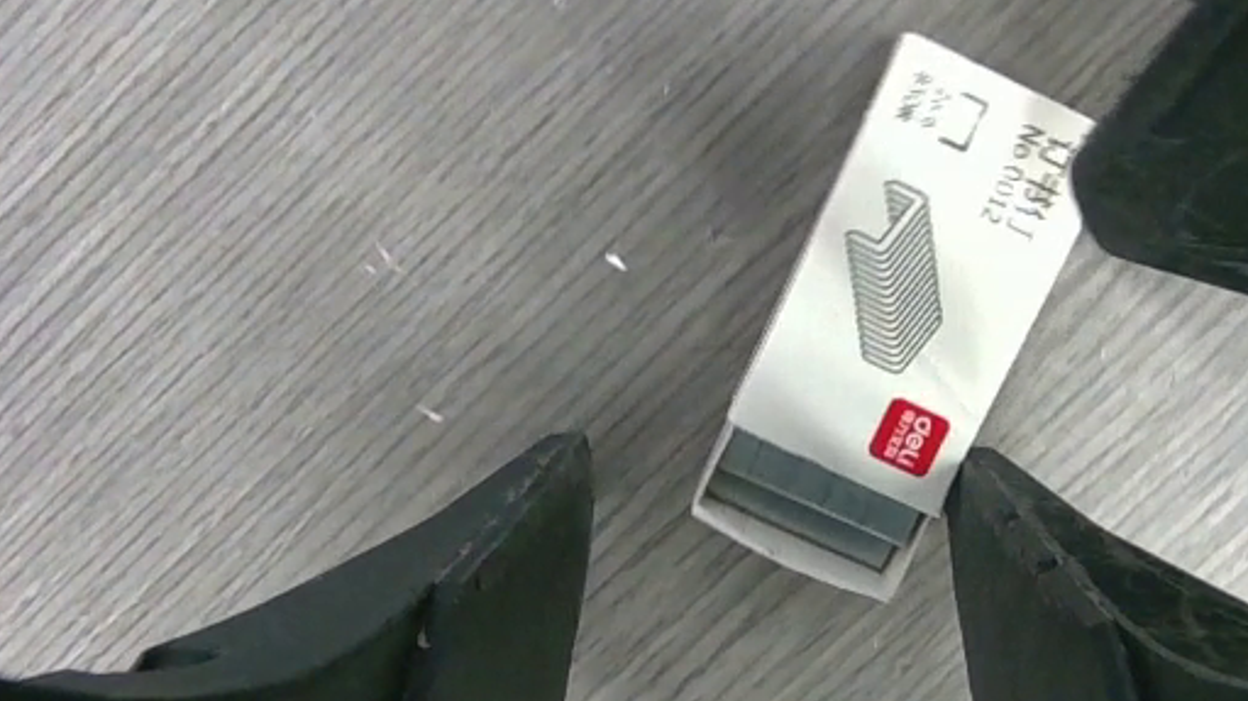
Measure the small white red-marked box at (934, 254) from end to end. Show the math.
Physical span ≈ 6.8 cm
Edge pixels: (790, 567), (1013, 84)
Span in the image = √((1013 - 790)² + (567 - 84)²) = 532 px
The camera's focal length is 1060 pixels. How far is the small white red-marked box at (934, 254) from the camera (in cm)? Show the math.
Distance from the camera = focal length · physical span / span in the image = 1060 · 6.8 / 532 = 13.5 cm
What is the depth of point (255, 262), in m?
0.149
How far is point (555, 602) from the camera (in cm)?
12.5
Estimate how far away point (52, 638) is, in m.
0.155
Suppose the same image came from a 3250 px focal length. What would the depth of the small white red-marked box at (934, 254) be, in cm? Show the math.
Distance from the camera = focal length · physical span / span in the image = 3250 · 6.8 / 532 = 41.5 cm
